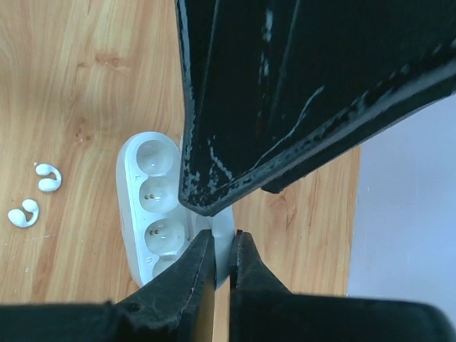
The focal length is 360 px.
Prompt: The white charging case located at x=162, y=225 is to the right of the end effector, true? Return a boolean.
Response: False

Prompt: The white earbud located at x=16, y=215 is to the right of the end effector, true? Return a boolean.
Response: False

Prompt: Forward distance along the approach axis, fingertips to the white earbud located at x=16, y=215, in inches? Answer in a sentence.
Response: Projected onto the approach axis, the distance from the fingertips to the white earbud located at x=16, y=215 comes to 4.7 in.

